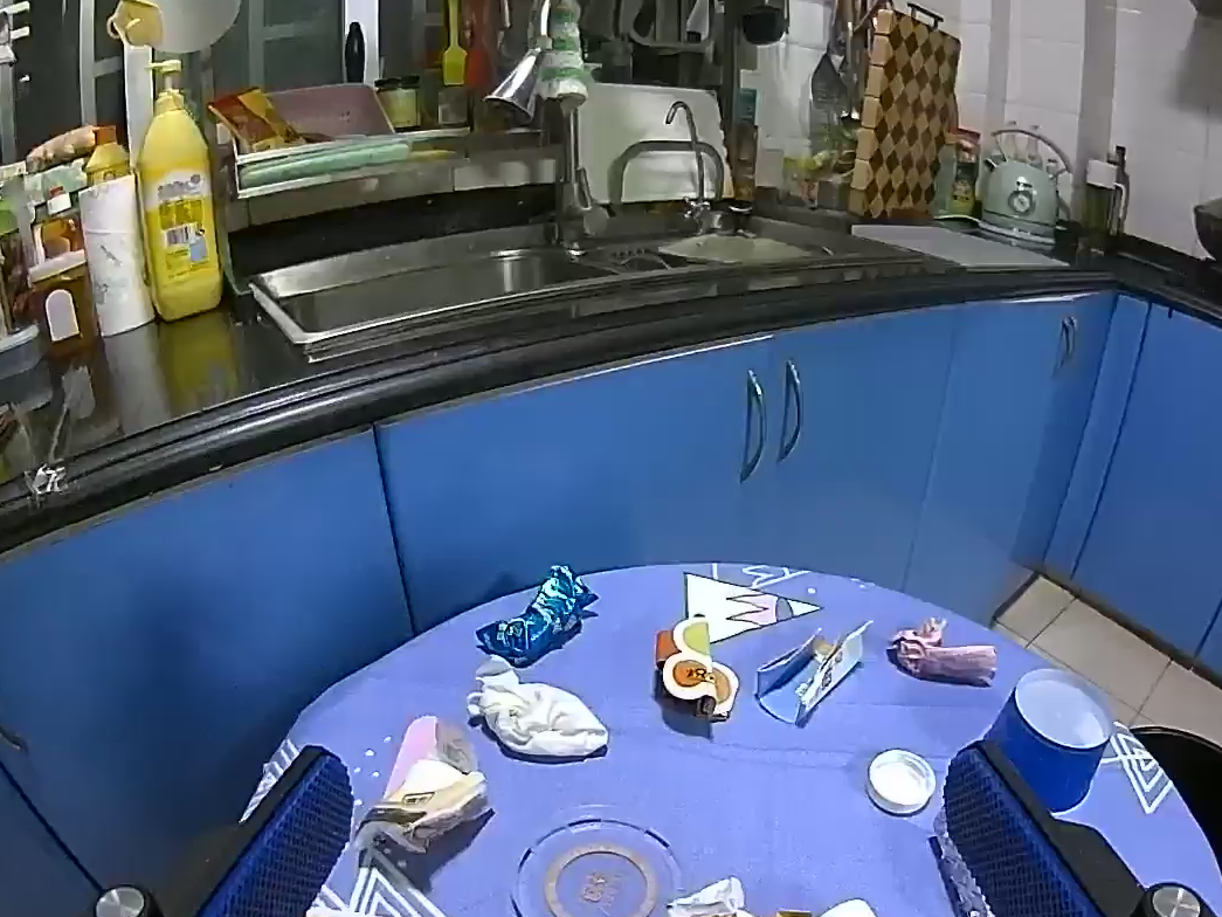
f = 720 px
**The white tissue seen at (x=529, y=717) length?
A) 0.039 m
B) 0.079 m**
B

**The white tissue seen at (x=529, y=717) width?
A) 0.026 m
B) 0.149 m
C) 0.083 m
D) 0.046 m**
D

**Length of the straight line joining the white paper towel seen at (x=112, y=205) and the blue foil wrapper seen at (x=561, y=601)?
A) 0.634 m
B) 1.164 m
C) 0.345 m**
A

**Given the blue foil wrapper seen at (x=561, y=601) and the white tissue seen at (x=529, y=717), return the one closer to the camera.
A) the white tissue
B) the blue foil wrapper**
A

